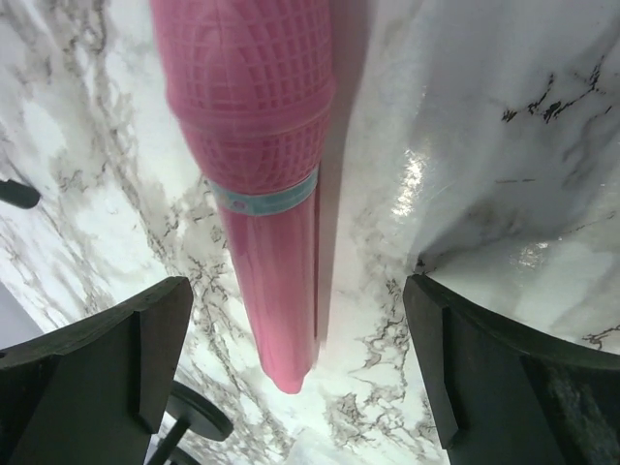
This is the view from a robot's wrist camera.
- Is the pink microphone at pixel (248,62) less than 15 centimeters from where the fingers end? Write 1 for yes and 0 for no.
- 1
